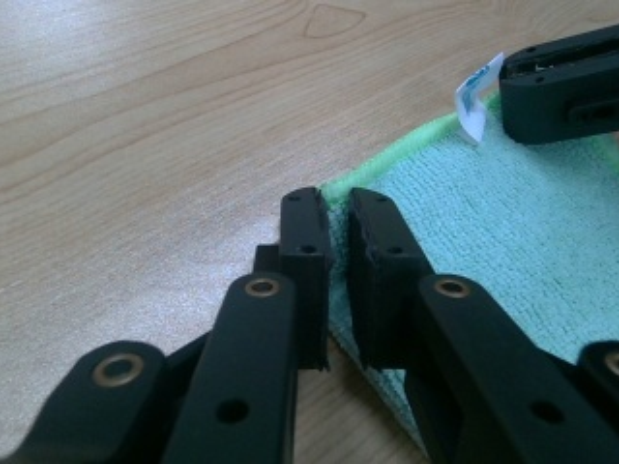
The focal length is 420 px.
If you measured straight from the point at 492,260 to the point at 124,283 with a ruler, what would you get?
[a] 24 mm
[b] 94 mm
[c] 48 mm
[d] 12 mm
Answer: b
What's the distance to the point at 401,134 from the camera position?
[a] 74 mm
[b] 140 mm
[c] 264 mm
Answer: b
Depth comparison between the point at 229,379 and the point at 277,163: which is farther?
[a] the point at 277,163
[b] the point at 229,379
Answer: a
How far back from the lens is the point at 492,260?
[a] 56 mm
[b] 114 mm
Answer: b
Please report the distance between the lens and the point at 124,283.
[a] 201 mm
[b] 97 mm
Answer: b
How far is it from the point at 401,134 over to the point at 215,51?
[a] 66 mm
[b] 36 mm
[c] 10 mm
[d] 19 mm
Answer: a
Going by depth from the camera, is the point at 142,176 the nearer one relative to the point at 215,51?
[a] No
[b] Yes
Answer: b
